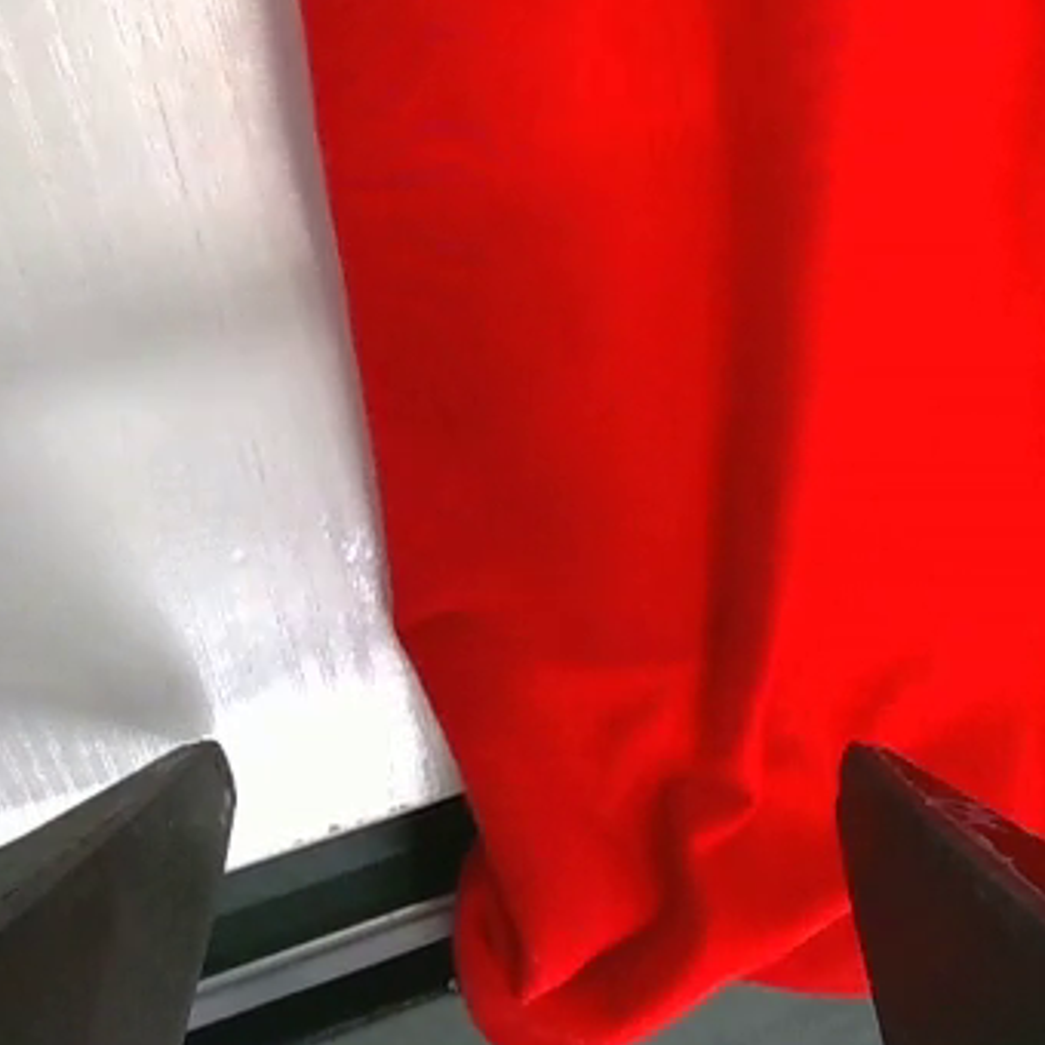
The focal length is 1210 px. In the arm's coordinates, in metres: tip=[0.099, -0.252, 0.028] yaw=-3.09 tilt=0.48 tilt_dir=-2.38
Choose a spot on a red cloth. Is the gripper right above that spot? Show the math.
Red cloth: pixel (935, 318)
Going straight down, the gripper lands at: (494, 712)
Error right in the image ≈ 0.060 m
Error up in the image ≈ 0.046 m
Image right, in the arm's axes = (cos(yaw), sin(yaw)) = (cos(-3.09), sin(-3.09)) = (-0.999, -0.052)
Image up, in the arm's axes = (-sin(yaw), cos(yaw)) = (0.052, -0.999)
Move = error right × image right + error up × image up = 0.060 × (-0.999, -0.052) + 0.046 × (0.052, -0.999) = (-0.058, -0.049) m
New position = tip + move = (0.099, -0.252) + (-0.058, -0.049) = (0.041, -0.301) m
Length of the move = √((-0.058)² + (-0.049)²) = 0.076 m
Lined up (within 0.02 m)? 0.076 ≥ 0.02, so no
